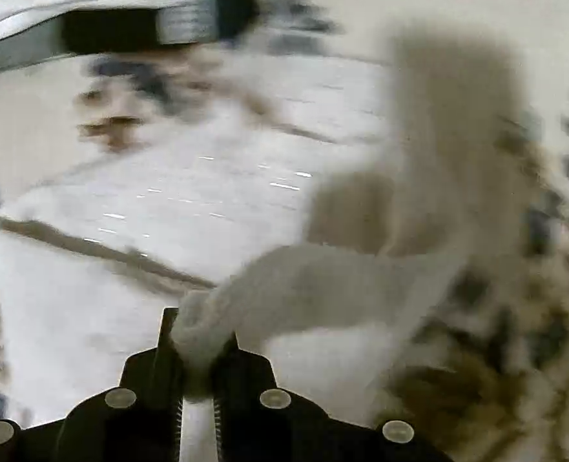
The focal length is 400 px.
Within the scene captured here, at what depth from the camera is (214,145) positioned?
0.260 m

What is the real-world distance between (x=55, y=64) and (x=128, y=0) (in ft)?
0.314

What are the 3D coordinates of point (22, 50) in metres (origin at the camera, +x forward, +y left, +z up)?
(0.232, 0.194, 0.141)

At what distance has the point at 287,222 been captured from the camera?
260 millimetres

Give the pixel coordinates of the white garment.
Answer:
(303,288)

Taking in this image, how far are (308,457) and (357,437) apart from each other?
0.049ft

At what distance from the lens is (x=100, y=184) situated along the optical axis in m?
0.254

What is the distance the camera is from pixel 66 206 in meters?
0.252

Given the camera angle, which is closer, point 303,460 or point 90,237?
point 303,460

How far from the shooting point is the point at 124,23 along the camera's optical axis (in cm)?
23.5

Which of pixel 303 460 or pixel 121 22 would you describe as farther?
pixel 121 22

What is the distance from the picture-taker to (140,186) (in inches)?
10.05

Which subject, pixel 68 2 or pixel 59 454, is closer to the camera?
pixel 59 454

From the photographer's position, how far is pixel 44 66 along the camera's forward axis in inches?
10.49

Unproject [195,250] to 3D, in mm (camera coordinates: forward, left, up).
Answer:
(253, 58, -13)

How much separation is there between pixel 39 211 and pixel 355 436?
27.0 cm

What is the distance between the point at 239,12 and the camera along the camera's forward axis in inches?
9.67

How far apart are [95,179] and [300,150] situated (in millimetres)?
144
